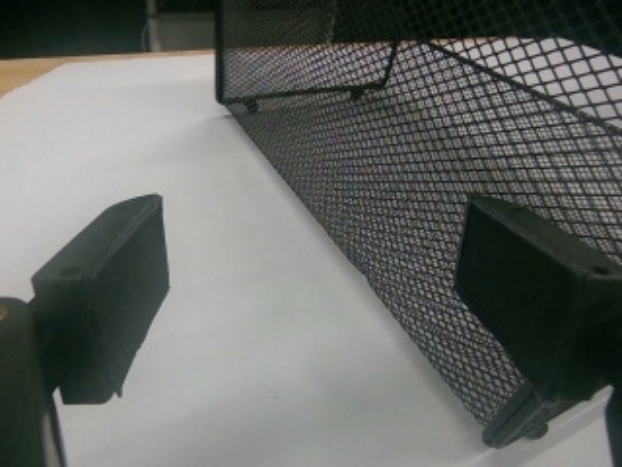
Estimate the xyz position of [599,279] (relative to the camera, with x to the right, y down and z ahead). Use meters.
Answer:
(0.048, 0.008, 0.073)

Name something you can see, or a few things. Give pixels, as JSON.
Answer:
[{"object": "basket", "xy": [477, 154]}]

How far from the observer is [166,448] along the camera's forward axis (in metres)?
0.14

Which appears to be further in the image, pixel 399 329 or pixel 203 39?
pixel 203 39

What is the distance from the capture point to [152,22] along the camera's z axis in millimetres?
1527

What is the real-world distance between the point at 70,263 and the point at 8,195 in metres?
0.22

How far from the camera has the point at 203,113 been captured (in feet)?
1.16

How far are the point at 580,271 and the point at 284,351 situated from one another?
0.13m

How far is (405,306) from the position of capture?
0.21 m

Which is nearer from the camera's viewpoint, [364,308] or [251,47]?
[364,308]

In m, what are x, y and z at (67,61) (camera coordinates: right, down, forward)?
(-0.252, -0.178, 0.418)

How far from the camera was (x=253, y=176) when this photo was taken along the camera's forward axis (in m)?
0.29

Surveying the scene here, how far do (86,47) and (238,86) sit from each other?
1.45 m

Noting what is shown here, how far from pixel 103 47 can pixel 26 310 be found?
1.72m

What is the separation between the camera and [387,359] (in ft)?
0.61

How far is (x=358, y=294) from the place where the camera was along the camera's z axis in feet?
0.70

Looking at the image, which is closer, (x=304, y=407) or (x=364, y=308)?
(x=304, y=407)

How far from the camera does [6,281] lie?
19.1 centimetres
